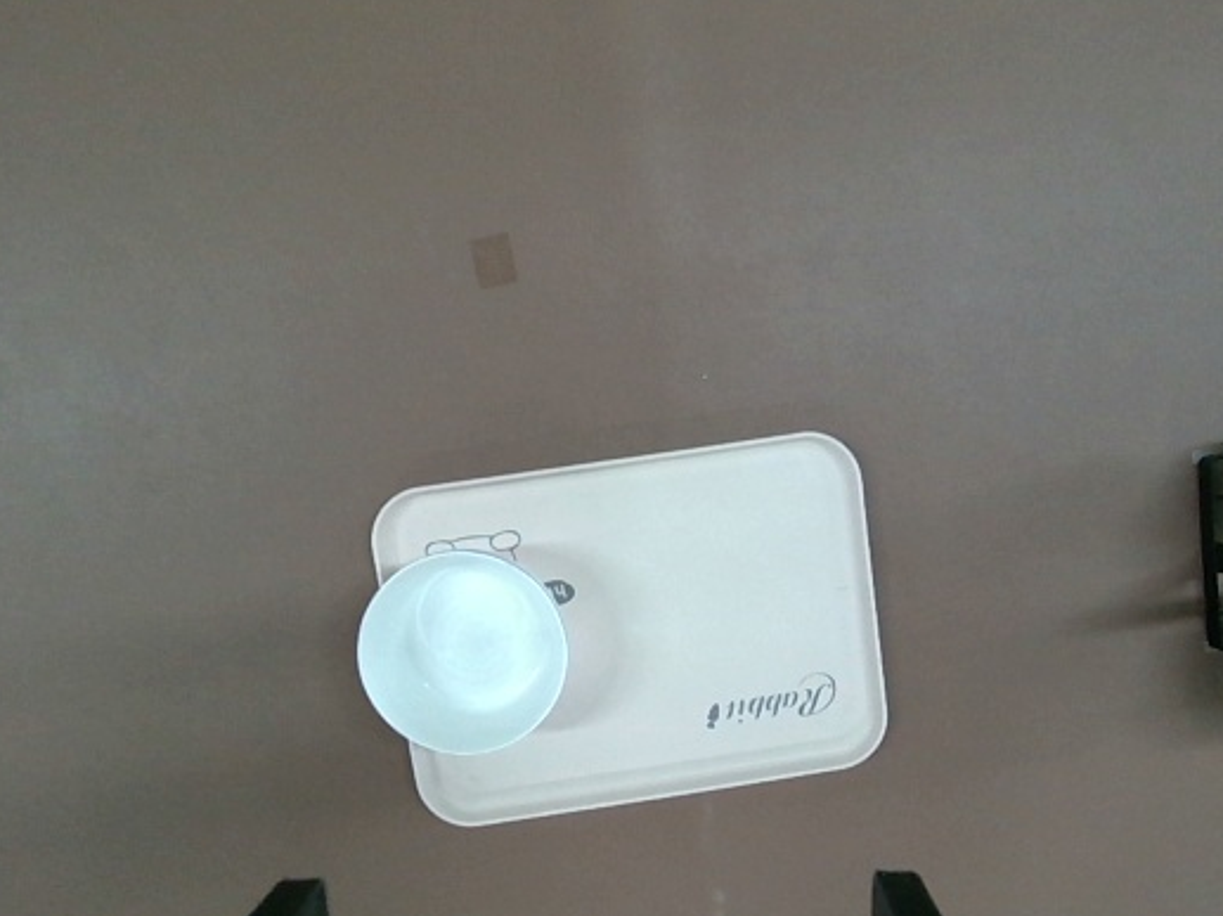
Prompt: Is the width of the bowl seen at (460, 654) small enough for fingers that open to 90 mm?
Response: No

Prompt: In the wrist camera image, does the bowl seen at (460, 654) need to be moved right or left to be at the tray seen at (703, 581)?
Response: Right

